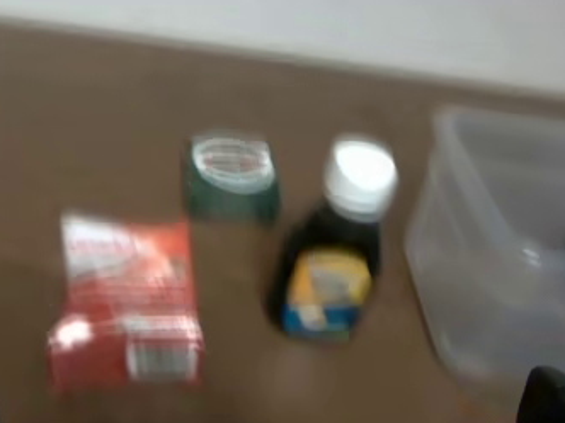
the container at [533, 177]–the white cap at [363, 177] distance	0.178 m
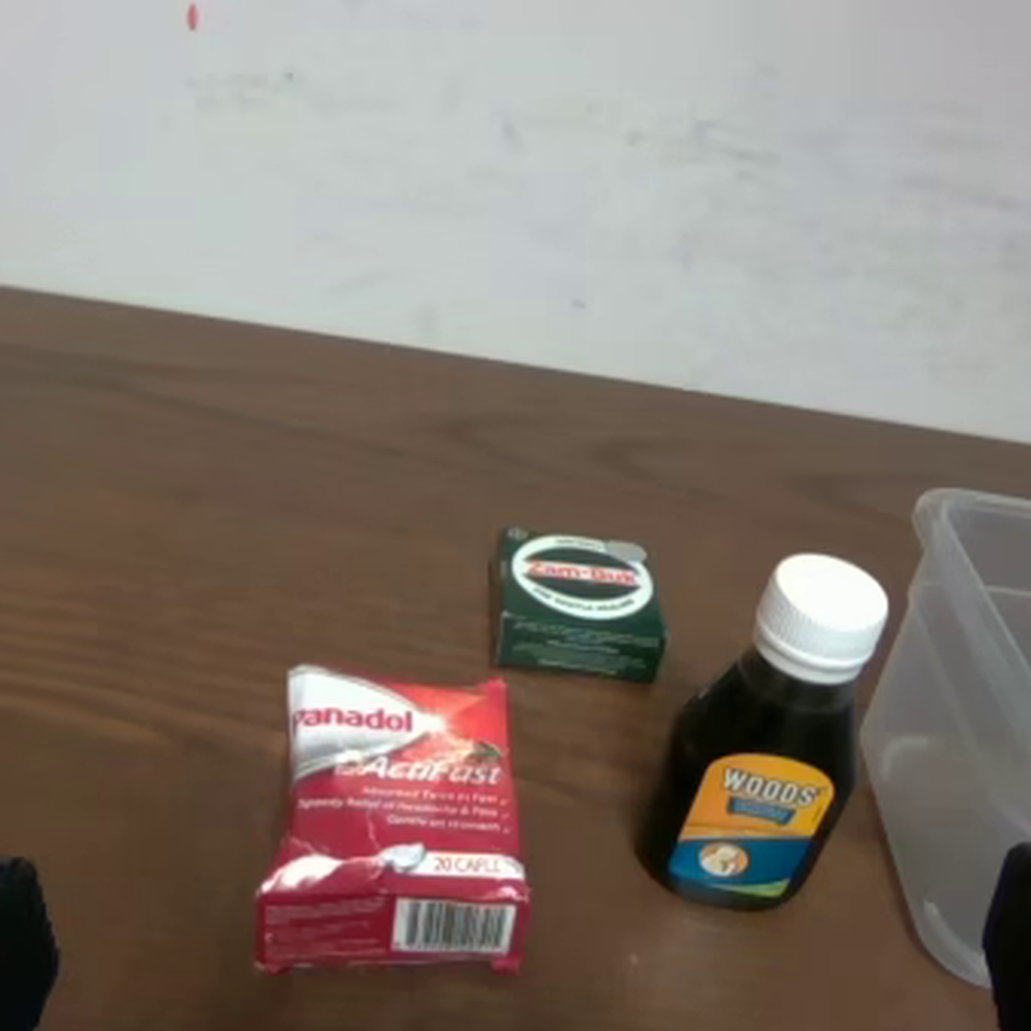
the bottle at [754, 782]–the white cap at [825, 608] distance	0.056 m
